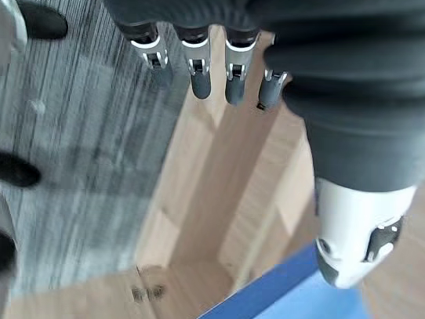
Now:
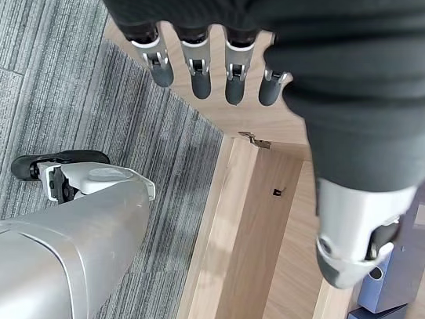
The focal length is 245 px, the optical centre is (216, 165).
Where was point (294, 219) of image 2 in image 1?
[270, 133]
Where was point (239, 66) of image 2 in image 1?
on the gripper
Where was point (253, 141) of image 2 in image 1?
hidden
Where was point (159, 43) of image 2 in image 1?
on the gripper
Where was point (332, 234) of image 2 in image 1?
on the gripper
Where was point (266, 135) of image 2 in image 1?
hidden
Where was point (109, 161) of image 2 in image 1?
[61, 22]
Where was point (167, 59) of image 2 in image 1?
on the gripper
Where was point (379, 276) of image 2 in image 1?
hidden
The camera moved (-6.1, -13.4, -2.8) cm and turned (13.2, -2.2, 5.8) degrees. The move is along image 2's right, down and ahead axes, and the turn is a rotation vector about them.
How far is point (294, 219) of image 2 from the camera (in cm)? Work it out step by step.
Same point in image 1: (270, 133)
Lens distortion: small
Corrected for the turn = (270, 133) rotated by (-13.2, 2.2, -5.8) degrees = (279, 184)
Parallax in y = 184 − 219 = -35 px
Pixels from centre = 184 − 165 = 19 px
Depth = (focal length × move down − pixels from centre × move ahead) / parallax = (245 × (-13.4) − 19 × (-2.8)) / (-35) = (-3283 − (-53.2)) / (-35) = -3229.8 / (-35) = 92.3 cm
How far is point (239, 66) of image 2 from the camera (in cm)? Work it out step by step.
Same point in image 1: it moves with the camera, so can't triangulate
Depth ≈ 14.5 cm
